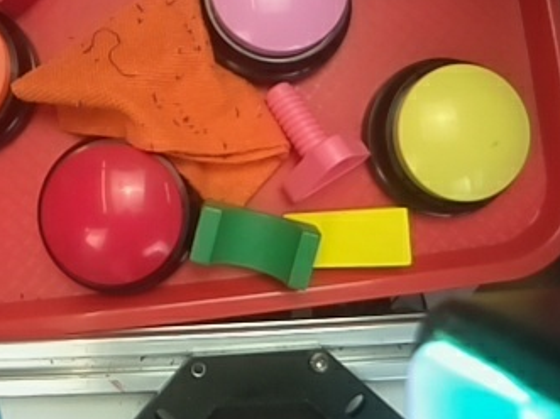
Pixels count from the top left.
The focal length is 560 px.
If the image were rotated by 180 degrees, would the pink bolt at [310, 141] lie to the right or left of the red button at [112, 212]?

left

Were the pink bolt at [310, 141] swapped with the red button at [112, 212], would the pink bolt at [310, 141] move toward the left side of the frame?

yes

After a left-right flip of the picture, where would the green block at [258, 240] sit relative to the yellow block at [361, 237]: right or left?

right

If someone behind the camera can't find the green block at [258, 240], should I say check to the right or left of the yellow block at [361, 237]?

left

